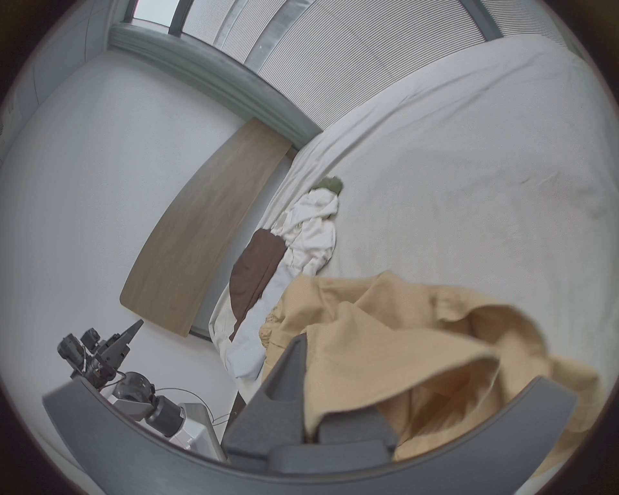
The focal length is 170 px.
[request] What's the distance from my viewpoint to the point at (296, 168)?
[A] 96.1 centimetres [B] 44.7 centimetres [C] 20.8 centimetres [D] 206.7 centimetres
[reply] A
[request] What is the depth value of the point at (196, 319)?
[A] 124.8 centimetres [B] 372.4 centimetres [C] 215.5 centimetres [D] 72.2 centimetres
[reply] D
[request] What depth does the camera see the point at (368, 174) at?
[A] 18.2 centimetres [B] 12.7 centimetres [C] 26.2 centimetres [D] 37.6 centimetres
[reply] D
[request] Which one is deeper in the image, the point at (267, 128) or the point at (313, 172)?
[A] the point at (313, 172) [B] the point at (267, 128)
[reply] B
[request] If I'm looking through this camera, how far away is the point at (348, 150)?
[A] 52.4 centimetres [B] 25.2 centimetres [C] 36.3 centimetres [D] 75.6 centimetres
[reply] A
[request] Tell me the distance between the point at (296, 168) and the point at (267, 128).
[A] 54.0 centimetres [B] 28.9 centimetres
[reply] A
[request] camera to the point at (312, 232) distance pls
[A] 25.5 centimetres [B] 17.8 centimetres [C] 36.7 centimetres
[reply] C
